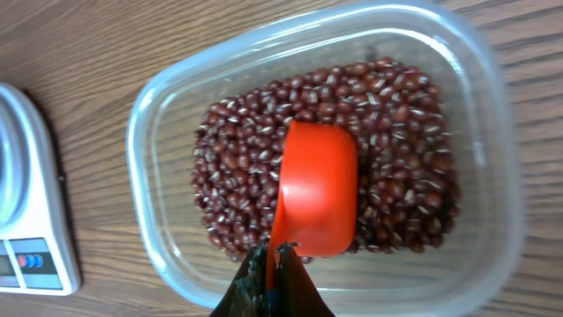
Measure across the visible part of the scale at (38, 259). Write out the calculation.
Physical size ≈ 18.1 cm
Edge pixels: (40, 115), (40, 294)
Size in the image = 294 - 115 = 179 px
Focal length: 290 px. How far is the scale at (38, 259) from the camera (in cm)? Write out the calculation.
Distance from the camera = focal length * physical size / size in the image = 290 * 18.1 / 179 = 29.3 cm
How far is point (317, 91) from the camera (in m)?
0.13
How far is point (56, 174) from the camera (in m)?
0.28
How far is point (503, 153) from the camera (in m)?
0.14
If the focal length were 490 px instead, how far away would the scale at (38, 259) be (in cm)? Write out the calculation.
Distance from the camera = focal length * physical size / size in the image = 490 * 18.1 / 179 = 49.5 cm
